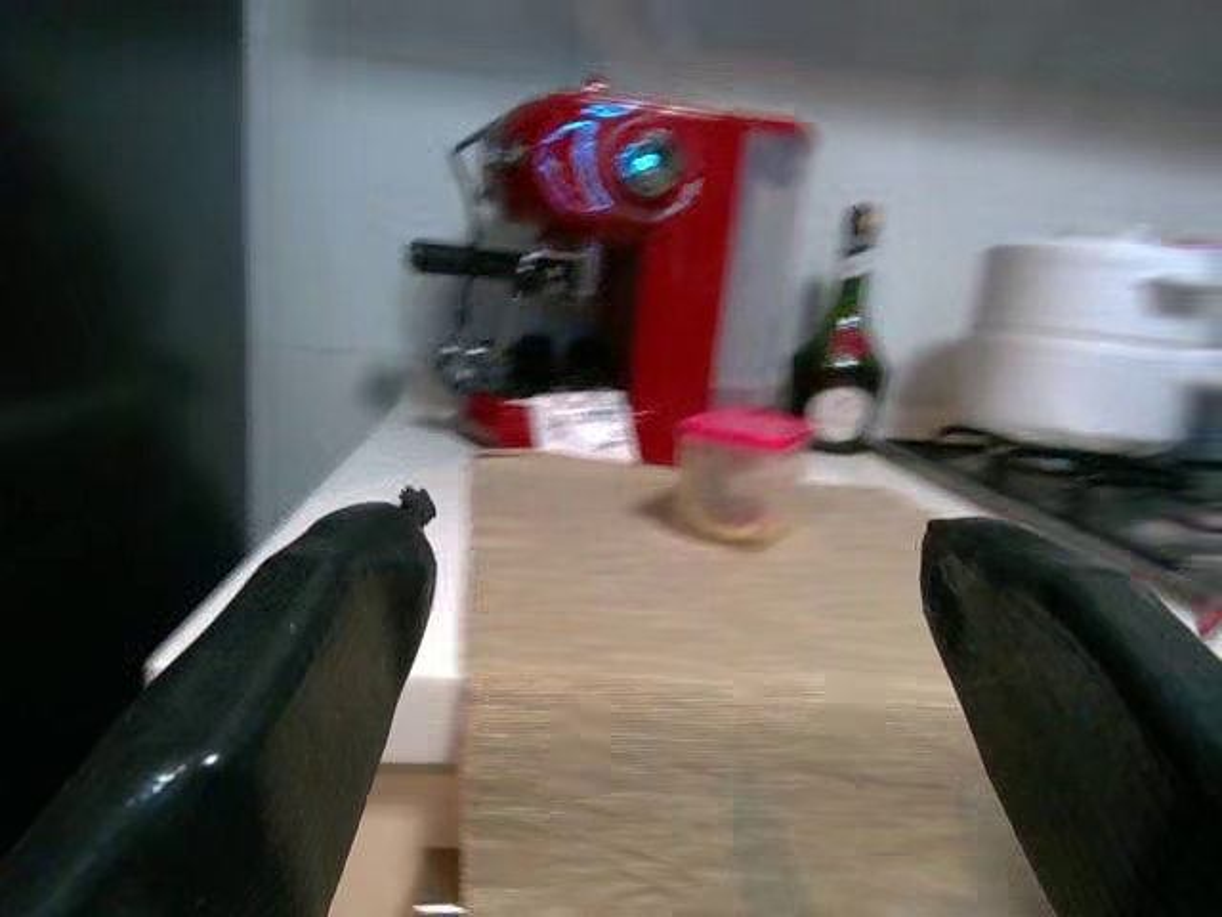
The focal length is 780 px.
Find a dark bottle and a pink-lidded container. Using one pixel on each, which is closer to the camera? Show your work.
Dark bottle: pixel (837, 367), depth ≈ 73.1 cm
Pink-lidded container: pixel (739, 453), depth ≈ 41.5 cm
Compare the depths: 41.5 < 73.1
Answer: pink-lidded container
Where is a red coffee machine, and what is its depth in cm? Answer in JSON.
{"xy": [655, 205], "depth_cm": 56.3}
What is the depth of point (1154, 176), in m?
0.869
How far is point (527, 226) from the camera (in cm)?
60.9
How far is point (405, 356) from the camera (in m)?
0.777
